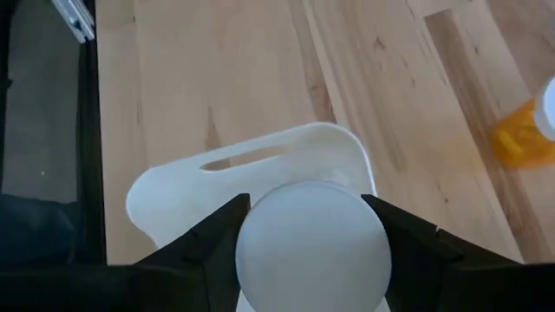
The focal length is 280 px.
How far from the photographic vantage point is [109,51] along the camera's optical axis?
0.306 metres

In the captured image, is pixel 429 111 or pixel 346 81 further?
pixel 346 81

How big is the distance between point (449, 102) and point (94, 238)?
0.325 m

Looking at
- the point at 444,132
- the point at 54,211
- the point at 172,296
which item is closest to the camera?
the point at 172,296

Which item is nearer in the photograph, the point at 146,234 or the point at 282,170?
the point at 282,170

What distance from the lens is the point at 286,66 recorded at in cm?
24.7

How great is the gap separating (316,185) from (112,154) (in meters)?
0.262

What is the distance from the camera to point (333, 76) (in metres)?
0.233

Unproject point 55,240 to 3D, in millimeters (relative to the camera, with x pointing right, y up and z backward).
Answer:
(-217, -80, -267)

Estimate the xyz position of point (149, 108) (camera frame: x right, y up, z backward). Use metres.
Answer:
(-0.130, 0.048, -0.275)

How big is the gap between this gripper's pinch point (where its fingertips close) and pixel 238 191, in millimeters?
121

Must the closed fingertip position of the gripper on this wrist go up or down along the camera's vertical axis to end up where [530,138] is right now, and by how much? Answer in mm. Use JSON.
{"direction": "up", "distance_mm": 29}

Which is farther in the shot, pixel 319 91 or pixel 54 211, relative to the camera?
pixel 54 211

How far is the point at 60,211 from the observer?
0.901 feet

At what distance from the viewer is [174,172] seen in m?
0.237

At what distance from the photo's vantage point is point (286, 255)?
82 mm

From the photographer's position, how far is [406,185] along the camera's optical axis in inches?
7.93

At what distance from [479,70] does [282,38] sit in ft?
0.525

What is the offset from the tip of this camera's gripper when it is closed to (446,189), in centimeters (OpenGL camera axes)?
(10.4, -0.4, -8.5)

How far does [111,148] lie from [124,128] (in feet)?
0.077

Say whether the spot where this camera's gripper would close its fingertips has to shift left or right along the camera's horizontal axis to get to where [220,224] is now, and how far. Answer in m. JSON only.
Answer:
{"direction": "left", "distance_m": 0.027}

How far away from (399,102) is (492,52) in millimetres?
76

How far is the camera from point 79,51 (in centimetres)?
31.9

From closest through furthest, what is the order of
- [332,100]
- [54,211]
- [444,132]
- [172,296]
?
[172,296], [444,132], [332,100], [54,211]

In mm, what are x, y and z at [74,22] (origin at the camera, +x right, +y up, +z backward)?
(-236, 153, -315)

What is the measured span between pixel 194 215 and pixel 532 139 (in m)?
0.235

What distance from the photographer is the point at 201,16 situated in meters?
0.284
